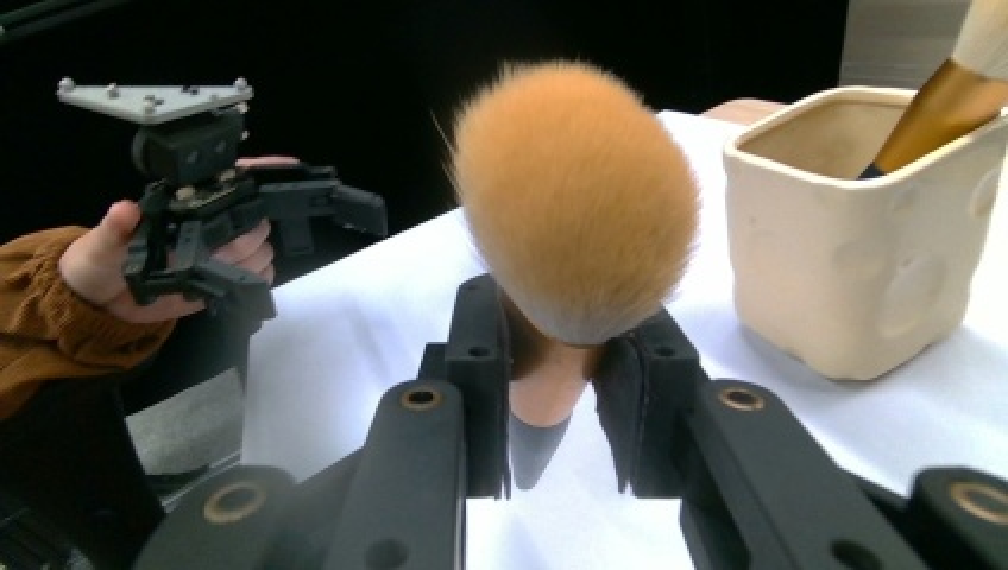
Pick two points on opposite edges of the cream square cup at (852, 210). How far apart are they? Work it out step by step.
Physical size ≈ 13.3 cm
Edges: (822, 373), (875, 89)
Apparent size = √((875 - 822)² + (373 - 89)²) = 289 px
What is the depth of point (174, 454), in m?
1.420
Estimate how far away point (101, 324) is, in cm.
33.5
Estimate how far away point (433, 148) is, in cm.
112.1
